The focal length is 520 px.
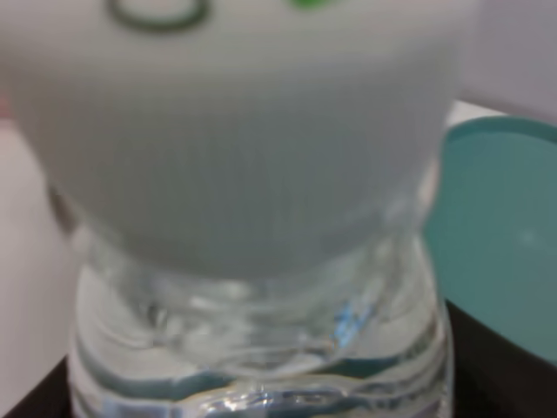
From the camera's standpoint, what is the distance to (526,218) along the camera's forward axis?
412 millimetres

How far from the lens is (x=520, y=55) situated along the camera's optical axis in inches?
20.33

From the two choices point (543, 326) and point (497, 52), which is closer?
point (543, 326)

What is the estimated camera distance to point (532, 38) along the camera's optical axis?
0.499 metres

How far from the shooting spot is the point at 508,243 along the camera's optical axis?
39.9cm

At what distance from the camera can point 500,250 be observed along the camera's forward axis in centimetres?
39.5

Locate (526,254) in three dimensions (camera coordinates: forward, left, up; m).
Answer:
(0.394, -0.186, -0.031)

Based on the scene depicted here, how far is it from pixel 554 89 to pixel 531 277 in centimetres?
24.0

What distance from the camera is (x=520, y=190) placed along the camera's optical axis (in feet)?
1.394

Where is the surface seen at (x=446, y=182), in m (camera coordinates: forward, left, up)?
(0.425, -0.137, 0.024)

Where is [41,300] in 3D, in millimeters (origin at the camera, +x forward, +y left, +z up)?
(341, 151, -57)

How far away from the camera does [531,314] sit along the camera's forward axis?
0.367 meters

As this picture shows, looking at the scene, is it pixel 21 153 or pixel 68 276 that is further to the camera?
pixel 21 153

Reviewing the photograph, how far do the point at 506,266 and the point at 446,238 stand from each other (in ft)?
0.154

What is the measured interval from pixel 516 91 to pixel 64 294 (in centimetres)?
46.8

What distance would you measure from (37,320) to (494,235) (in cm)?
32.8

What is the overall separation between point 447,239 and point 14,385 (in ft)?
1.009

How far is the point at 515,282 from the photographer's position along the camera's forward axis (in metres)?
0.381

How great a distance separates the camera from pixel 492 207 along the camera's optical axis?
1.362 feet

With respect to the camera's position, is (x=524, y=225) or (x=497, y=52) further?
(x=497, y=52)

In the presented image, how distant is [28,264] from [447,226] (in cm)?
30.1
